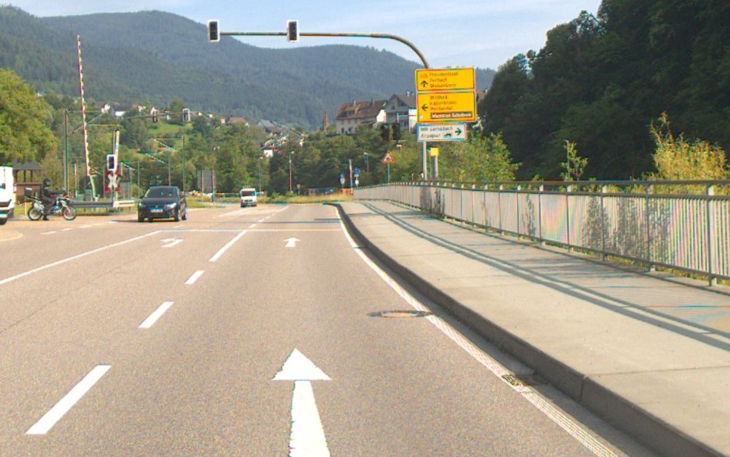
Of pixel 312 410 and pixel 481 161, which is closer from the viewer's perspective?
pixel 312 410

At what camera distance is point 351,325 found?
1433cm

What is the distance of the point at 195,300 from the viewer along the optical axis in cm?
1744

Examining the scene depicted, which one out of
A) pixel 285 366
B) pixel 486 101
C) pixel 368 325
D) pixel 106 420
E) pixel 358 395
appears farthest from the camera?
pixel 486 101

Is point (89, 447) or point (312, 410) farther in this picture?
point (312, 410)

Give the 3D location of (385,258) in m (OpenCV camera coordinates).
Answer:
(0.40, 0.56, 25.33)

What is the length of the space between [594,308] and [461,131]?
33691 millimetres

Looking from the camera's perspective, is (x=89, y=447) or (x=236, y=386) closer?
(x=89, y=447)

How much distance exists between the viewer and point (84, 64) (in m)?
65.0

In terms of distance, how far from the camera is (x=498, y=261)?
21.6 m

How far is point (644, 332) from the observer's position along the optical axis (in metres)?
11.3

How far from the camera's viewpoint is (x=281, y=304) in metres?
16.8

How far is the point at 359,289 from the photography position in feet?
63.6

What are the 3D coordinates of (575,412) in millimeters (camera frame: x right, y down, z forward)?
(1443, 1200, 8720)

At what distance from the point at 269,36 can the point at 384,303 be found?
3131 cm

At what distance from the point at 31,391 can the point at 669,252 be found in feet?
32.2

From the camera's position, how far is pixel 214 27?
153ft

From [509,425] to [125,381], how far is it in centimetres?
330

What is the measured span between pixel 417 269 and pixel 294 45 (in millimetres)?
27089

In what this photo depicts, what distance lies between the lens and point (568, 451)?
24.7ft

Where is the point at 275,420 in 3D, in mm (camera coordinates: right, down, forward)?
(-592, 1206, 8321)

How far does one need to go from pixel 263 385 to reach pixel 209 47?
37912mm

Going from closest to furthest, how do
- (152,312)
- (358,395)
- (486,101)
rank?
(358,395), (152,312), (486,101)
